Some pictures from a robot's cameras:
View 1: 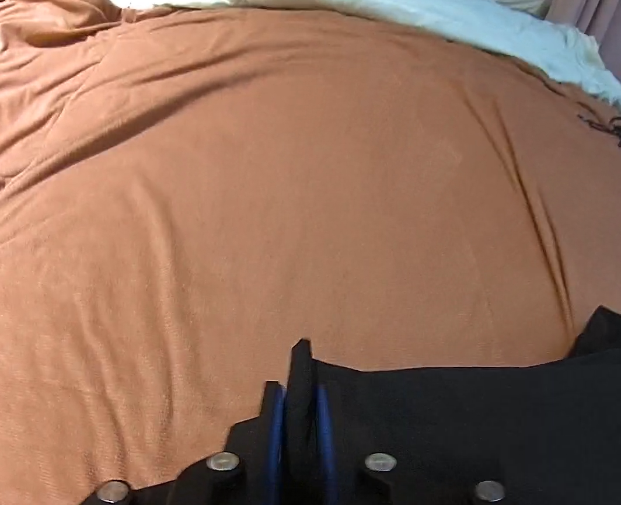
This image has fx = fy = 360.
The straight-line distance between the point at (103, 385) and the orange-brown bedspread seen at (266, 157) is 20 cm.
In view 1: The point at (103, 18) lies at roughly 43 cm from the camera.
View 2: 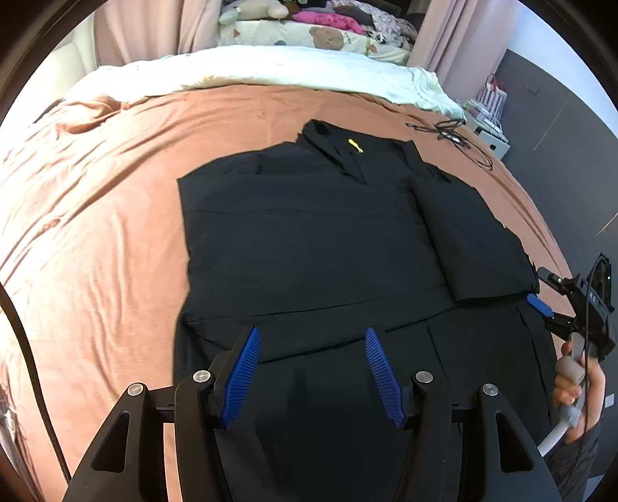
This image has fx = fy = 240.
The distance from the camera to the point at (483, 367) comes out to 22 cm.
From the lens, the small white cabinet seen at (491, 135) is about 95 cm away.
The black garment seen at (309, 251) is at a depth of 26 cm.
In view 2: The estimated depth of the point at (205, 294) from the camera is 21 cm.
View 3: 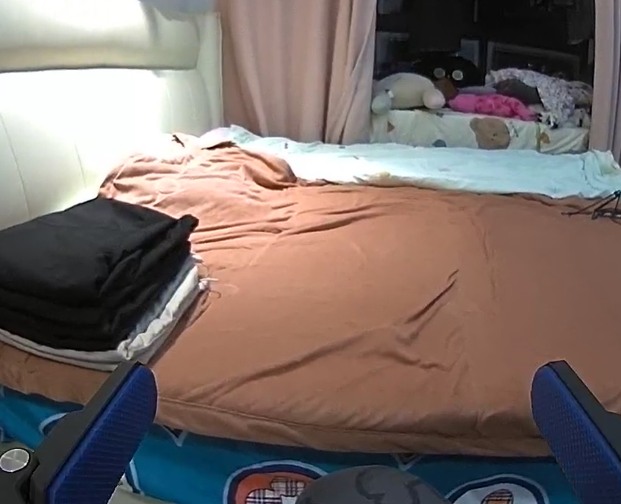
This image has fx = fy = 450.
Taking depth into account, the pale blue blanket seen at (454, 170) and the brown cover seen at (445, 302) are 90 cm apart.
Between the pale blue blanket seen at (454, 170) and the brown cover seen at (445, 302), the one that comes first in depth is the brown cover.
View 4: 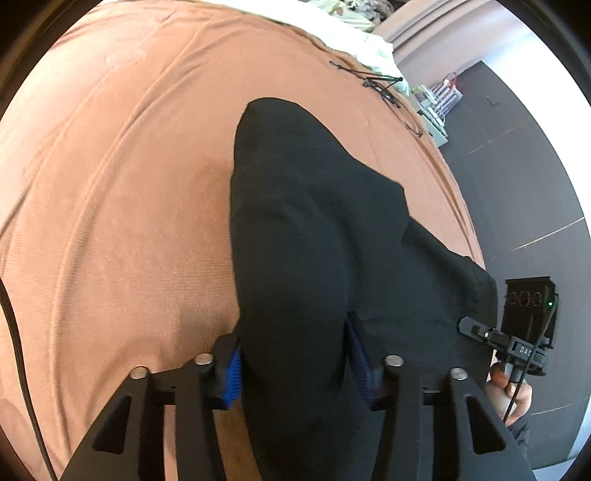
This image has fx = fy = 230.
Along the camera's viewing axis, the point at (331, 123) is 27 cm out.
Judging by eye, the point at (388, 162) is 32 cm from the camera.
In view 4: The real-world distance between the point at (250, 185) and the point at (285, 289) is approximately 6 cm.
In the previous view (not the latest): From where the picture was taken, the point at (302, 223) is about 105 cm away.
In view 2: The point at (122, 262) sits 22 cm from the camera.
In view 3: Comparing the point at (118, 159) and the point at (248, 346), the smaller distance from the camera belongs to the point at (248, 346).
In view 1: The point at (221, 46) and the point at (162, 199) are 29 cm apart.
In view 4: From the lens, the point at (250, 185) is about 11 cm away.
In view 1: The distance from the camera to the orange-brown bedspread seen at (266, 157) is 27 cm.
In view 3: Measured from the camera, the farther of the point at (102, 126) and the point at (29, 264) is the point at (102, 126).
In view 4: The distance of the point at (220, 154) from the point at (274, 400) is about 17 cm.
